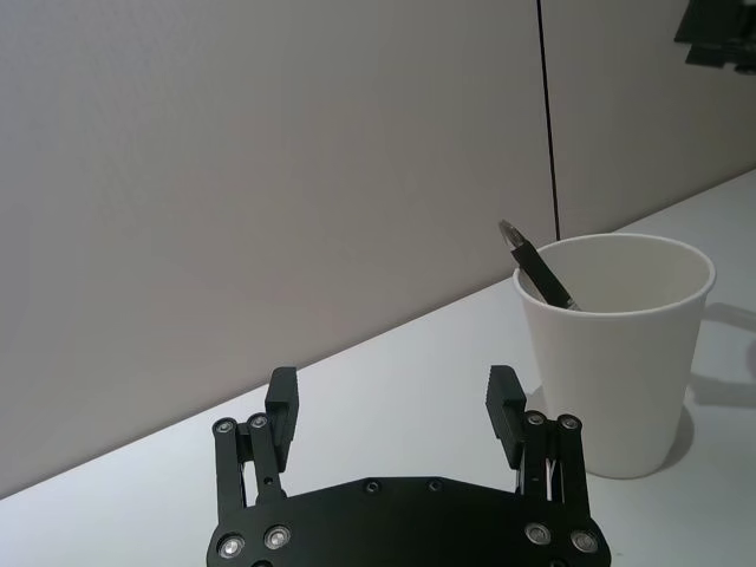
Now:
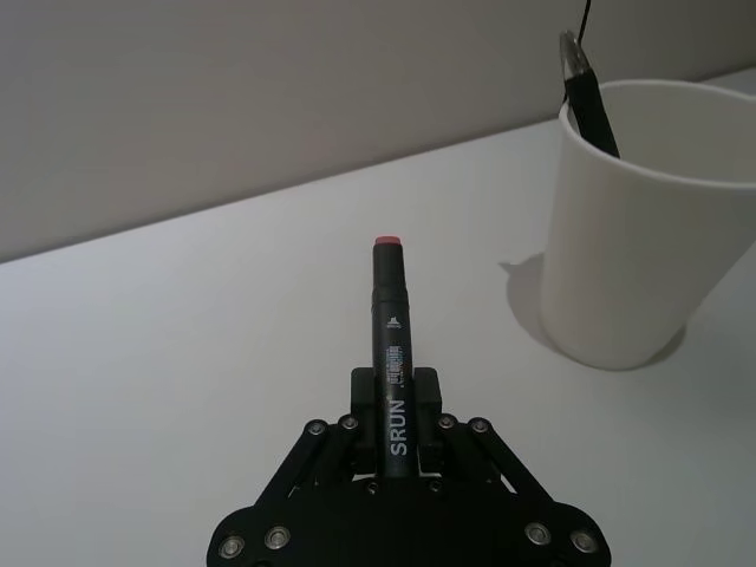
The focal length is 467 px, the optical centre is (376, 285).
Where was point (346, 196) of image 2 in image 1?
[379, 355]
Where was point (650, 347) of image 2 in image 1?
[651, 451]
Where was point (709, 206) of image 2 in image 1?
[628, 329]
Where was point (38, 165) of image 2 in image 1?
[136, 368]
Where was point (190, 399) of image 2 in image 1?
hidden
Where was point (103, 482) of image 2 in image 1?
out of view
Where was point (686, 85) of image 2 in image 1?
[611, 235]
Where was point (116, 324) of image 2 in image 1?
[196, 492]
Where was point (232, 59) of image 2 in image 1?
[276, 266]
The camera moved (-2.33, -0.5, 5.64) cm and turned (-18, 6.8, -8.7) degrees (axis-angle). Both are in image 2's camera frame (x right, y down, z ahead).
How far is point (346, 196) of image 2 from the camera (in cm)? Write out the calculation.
In image 1: (379, 355)
Lens distortion: small
With the camera's turn undone = (379, 355) rotated by (18, -6.8, 8.7) degrees = (324, 203)
Parallax in x = 324 - 346 = -22 px
Pixels from centre = 324 - 376 = -52 px
Depth = (focal length · move right - pixels from centre · move ahead) / parallax = (467 · (-2.33) - (-52) · 5.64) / (-22) = (-1088.11 - (-293.28)) / (-22) = -794.83 / (-22) = 36.1 cm
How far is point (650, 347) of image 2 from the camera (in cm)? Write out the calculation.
In image 1: (651, 451)
Lens distortion: small
With the camera's turn undone = (651, 451) rotated by (18, -6.8, 8.7) degrees = (552, 324)
Parallax in x = 552 - 650 = -98 px
Pixels from centre = 552 - 376 = 176 px
Depth = (focal length · move right - pixels from centre · move ahead) / parallax = (467 · (-2.33) - 176 · 5.64) / (-98) = (-1088.11 - 992.64) / (-98) = -2080.75 / (-98) = 21.2 cm
